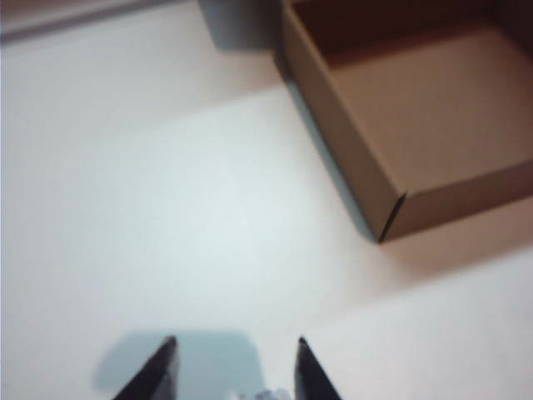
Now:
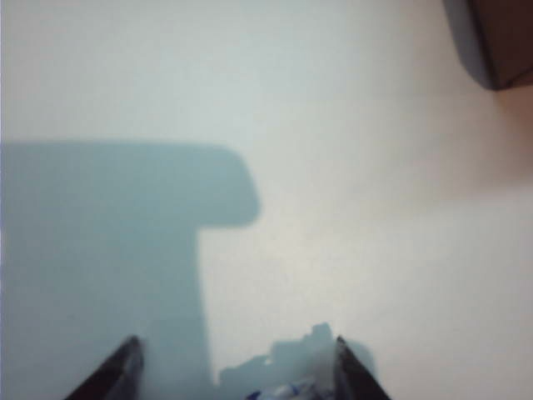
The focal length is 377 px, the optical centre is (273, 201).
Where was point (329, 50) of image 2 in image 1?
[292, 238]
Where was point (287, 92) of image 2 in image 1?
[274, 261]
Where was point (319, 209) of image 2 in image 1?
[296, 318]
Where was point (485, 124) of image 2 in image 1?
[378, 263]
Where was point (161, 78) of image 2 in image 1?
[214, 263]
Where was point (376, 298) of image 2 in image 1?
[333, 365]
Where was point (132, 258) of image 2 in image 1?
[203, 355]
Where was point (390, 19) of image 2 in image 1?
[321, 219]
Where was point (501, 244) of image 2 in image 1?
[399, 327]
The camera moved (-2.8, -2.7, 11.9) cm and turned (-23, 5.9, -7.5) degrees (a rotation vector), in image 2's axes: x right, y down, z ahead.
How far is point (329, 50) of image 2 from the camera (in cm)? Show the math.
Same point in image 1: (292, 238)
Lens distortion: small
Corrected for the turn = (292, 238) rotated by (23, -5.9, 7.5) degrees = (258, 83)
Shift in x = 258 - 329 = -71 px
Pixels from centre = 258 - 273 = -15 px
Depth = (focal length * move right - pixels from centre * move ahead) / shift = (377 * (-2.8) - (-15) * 11.9) / (-71) = (-1055.6 - (-178.5)) / (-71) = -877.1 / (-71) = 12.4 cm
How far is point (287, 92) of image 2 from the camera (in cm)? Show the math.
Same point in image 1: (274, 261)
Lens distortion: small
Corrected for the turn = (274, 261) rotated by (23, -5.9, 7.5) degrees = (236, 104)
Shift in x = 236 - 287 = -51 px
Pixels from centre = 236 - 273 = -37 px
Depth = (focal length * move right - pixels from centre * move ahead) / shift = (377 * (-2.8) - (-37) * 11.9) / (-51) = (-1055.6 - (-440.3)) / (-51) = -615.3 / (-51) = 12.1 cm
